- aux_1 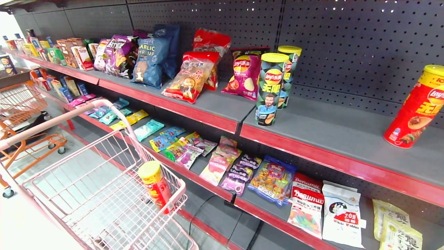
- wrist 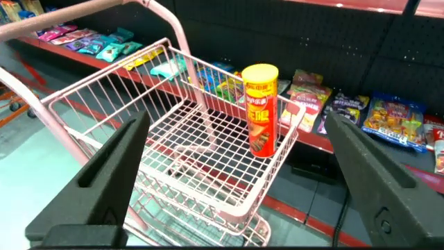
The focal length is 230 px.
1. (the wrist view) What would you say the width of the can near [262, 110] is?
~6.0 cm.
